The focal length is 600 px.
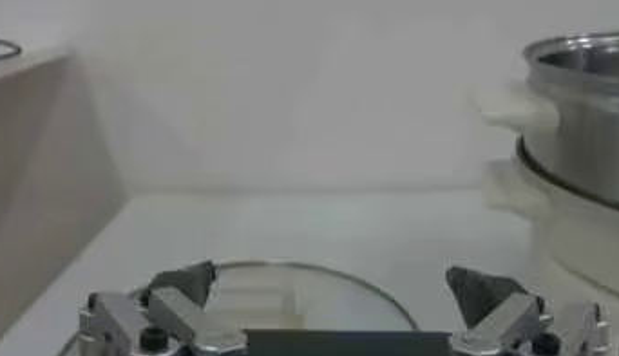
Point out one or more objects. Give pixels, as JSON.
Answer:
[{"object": "cover", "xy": [256, 284]}]

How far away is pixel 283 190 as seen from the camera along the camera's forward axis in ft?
2.503

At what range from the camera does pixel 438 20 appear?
675 millimetres

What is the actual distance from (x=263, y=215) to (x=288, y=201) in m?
0.045

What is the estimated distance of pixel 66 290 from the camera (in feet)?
1.963

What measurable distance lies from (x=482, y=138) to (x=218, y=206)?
1.097ft

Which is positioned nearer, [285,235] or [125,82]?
[285,235]

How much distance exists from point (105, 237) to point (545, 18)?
0.565 meters

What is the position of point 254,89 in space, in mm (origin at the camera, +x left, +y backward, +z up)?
(67, -718, 108)

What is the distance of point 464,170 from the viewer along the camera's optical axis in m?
0.737

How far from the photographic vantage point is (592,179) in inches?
13.33

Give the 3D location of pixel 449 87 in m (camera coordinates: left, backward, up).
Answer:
(-0.167, -0.702, 0.108)

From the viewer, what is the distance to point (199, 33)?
0.698 meters

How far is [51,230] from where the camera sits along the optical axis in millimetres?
801

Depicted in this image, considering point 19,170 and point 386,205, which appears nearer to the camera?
point 386,205

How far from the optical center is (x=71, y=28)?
707 millimetres

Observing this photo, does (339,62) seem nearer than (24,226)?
Yes

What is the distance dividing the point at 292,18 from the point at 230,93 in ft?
0.386
